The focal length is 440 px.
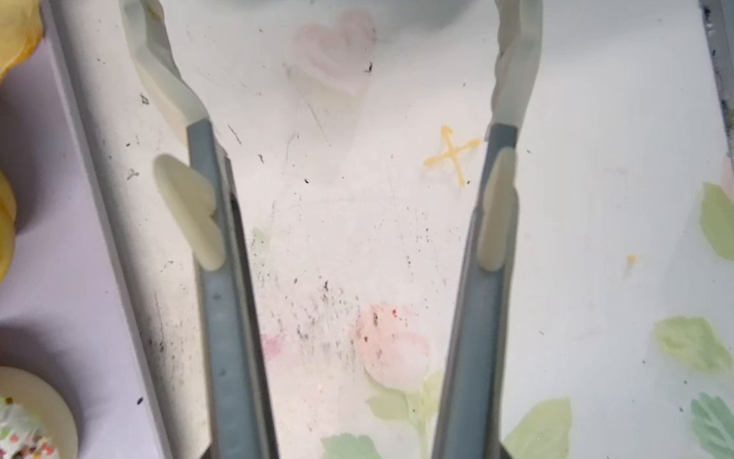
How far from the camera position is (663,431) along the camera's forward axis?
0.755 feet

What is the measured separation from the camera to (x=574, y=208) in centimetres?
20.8

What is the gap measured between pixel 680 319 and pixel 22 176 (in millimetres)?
313

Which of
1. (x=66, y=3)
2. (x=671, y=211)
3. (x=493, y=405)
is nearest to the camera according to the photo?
(x=493, y=405)

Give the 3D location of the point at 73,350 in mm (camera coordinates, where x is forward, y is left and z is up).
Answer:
(206, 140, -54)

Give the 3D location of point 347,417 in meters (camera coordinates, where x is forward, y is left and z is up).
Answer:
(0.221, 0.010, -0.086)

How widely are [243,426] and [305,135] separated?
0.141 metres

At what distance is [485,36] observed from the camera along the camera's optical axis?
0.192 m

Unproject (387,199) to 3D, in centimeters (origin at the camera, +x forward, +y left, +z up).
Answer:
(20.3, -0.9, 1.3)

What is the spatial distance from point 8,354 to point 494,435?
0.232 metres

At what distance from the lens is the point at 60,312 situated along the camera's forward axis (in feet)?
0.664

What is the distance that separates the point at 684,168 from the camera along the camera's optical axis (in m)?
0.207

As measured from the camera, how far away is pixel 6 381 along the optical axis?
0.189 m

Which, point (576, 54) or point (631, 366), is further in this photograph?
point (631, 366)

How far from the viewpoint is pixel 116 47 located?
18.5 centimetres

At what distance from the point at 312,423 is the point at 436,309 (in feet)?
0.266

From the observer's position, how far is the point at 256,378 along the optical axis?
0.257 feet

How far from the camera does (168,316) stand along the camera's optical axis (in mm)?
208

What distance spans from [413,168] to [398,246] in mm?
34

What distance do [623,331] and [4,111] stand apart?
30.0 centimetres

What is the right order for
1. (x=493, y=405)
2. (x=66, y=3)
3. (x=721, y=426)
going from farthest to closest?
(x=721, y=426) → (x=66, y=3) → (x=493, y=405)

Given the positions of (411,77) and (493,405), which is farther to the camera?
(411,77)

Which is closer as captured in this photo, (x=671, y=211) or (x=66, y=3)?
(x=66, y=3)
